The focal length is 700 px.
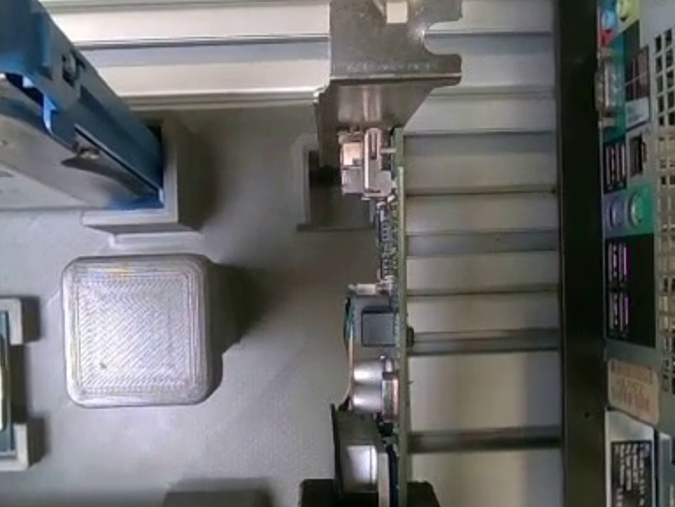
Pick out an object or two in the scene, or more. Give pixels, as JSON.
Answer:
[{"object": "gpu", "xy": [374, 265]}]

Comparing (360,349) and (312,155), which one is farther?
(312,155)

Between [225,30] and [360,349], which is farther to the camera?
[225,30]

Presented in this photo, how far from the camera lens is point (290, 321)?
0.269m

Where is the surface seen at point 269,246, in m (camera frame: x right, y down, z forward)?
(-0.027, -0.002, 0.270)

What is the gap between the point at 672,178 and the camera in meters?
0.214

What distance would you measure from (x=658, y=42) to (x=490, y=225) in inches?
3.51

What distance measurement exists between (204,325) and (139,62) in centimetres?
17.9

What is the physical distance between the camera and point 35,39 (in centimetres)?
12.4

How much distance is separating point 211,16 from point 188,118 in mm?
44

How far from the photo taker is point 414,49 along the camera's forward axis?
0.135m

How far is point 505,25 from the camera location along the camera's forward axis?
0.928 feet

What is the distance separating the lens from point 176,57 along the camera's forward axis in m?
0.278

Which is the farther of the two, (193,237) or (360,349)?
(193,237)

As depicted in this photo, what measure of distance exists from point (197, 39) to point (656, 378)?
0.687 ft

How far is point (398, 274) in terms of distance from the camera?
6.13 inches

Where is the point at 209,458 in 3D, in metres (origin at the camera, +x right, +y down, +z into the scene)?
(-0.050, 0.080, 0.267)

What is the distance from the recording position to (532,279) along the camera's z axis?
0.917 ft
